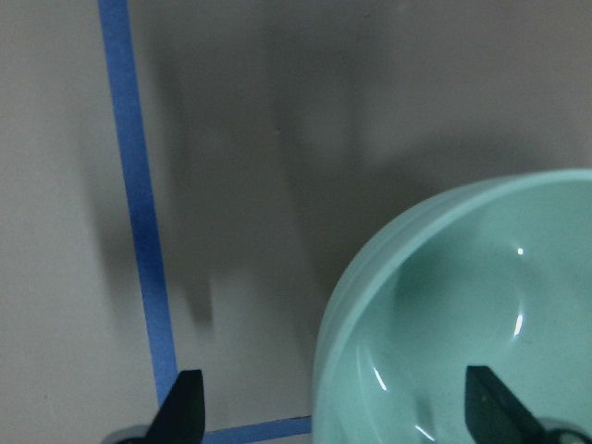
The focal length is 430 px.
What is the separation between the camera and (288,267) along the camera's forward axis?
18.1 centimetres

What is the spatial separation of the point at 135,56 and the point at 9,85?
4.4 cm

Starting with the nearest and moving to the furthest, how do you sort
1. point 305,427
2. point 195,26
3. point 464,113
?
point 195,26, point 464,113, point 305,427

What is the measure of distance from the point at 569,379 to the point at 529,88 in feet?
0.414

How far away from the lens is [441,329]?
0.191 m

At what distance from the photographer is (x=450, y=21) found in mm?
168

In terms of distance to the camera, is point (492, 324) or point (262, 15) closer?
point (262, 15)

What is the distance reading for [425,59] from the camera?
0.170 metres

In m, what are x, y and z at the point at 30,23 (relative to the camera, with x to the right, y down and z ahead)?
(-0.093, -0.067, 0.147)

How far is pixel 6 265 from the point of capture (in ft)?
0.540

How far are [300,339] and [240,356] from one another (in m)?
0.027

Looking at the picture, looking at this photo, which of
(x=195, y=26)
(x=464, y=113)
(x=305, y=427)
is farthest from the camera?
(x=305, y=427)

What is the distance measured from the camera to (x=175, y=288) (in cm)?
17.6

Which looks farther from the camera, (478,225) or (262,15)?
(478,225)

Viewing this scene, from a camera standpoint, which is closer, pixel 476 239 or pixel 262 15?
pixel 262 15

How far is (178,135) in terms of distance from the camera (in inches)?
6.44

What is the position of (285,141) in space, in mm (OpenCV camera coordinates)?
(-7, -31, 169)

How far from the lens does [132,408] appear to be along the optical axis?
187 mm

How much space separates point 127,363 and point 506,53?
0.661ft

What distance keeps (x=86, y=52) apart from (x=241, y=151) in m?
0.064

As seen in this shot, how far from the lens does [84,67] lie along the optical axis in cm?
15.3

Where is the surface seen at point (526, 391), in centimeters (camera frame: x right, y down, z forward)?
(9.9, 7.6, 19.2)
